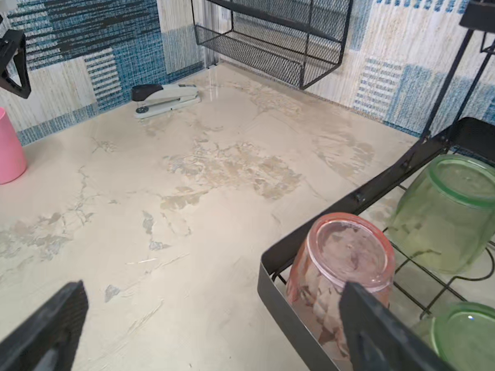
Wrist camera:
Which side edge of the image is the green cup near <450, 211> not close to, right or left? left
Counting the green cup near <450, 211> and the peach cup near <342, 263>, how many lie further left in the image than the peach cup near <342, 263>: one or none? none
Suppose the peach cup near <342, 263> was the goal and the gripper had been traveling to the right as the camera sees it. Has it stopped short or overshot? stopped short
